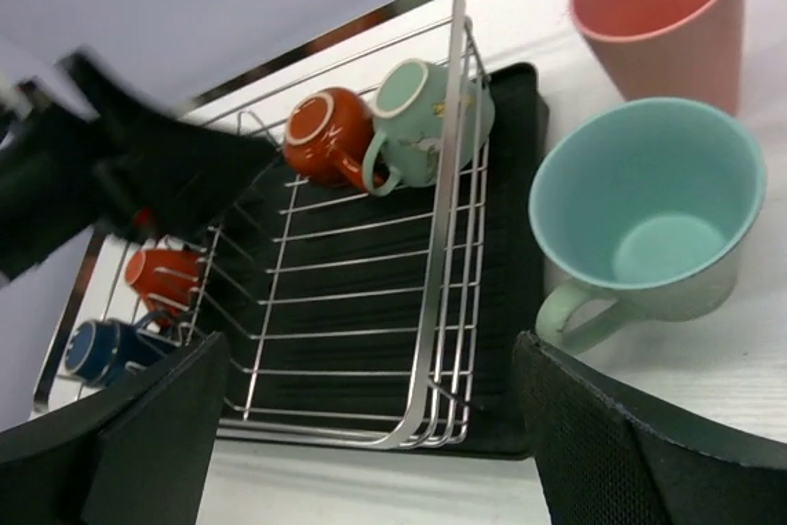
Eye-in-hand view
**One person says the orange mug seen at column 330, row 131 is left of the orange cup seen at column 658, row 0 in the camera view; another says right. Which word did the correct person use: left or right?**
left

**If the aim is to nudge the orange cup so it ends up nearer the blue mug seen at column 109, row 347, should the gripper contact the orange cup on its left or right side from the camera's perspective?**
right

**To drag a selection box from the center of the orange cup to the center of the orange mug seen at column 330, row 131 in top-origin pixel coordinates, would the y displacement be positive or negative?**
positive

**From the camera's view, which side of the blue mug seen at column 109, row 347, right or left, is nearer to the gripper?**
right

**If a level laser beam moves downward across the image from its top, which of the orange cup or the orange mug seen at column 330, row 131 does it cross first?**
the orange cup

